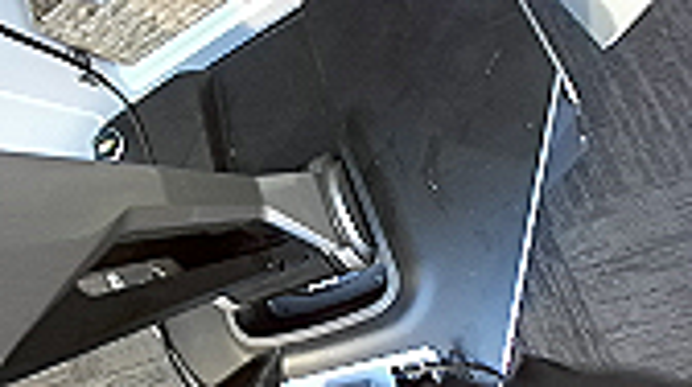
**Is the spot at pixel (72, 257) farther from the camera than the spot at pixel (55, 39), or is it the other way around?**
The spot at pixel (55, 39)

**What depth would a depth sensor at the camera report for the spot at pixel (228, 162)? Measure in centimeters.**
52.4 centimetres

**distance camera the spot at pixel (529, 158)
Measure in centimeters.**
36.0 centimetres

